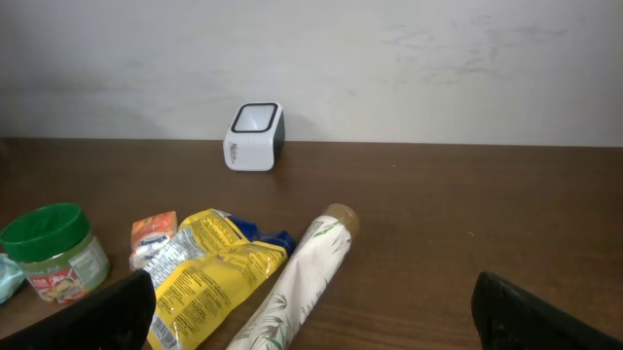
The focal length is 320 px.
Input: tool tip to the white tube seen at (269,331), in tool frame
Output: left by 0.028 m, down by 0.120 m, forward by 0.082 m
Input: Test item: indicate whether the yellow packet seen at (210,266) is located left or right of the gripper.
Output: left
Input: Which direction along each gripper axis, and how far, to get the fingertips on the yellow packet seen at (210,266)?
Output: left by 0.098 m, down by 0.143 m, forward by 0.174 m
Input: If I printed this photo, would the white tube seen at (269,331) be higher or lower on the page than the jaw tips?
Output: lower
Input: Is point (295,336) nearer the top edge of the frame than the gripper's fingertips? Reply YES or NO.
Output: NO
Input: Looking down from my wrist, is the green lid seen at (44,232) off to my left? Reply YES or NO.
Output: YES
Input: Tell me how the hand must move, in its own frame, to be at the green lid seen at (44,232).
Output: left by 0.252 m, down by 0.103 m, forward by 0.173 m
